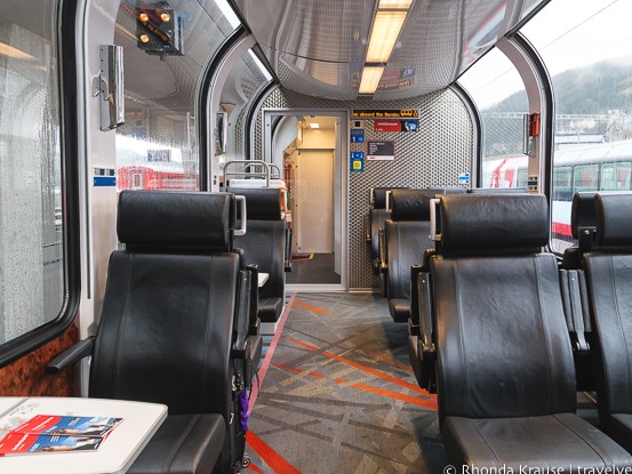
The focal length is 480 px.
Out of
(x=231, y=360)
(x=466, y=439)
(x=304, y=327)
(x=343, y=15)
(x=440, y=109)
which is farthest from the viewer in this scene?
(x=440, y=109)

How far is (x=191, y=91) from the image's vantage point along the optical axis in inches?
175

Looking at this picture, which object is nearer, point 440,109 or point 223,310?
point 223,310

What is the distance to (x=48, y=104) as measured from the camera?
6.92 feet

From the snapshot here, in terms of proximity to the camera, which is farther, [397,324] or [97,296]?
[397,324]

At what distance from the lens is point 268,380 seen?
11.8 ft

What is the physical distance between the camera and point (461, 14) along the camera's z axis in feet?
10.8

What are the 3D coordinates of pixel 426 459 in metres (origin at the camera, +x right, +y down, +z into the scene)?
(0.58, 1.17, 2.53)

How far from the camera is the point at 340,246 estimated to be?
6.74m

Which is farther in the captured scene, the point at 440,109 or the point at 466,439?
the point at 440,109

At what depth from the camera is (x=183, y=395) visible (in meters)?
2.09

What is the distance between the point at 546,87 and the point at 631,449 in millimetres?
3355

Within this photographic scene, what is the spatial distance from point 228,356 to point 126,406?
0.75 meters

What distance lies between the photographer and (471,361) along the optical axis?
2080 millimetres

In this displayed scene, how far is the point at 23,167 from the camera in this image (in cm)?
199

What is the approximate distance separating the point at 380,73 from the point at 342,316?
8.79ft

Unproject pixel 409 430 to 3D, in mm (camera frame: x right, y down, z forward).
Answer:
(555, 1139, 2839)

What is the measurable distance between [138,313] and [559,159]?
12.4ft

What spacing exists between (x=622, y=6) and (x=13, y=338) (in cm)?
410

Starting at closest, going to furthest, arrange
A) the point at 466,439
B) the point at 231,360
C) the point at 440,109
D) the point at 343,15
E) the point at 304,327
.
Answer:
the point at 466,439 < the point at 231,360 < the point at 343,15 < the point at 304,327 < the point at 440,109

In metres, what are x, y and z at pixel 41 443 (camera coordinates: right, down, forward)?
(-0.65, 0.49, 1.16)

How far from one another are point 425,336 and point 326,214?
5.34 metres

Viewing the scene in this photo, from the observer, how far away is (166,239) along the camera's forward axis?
87.2 inches
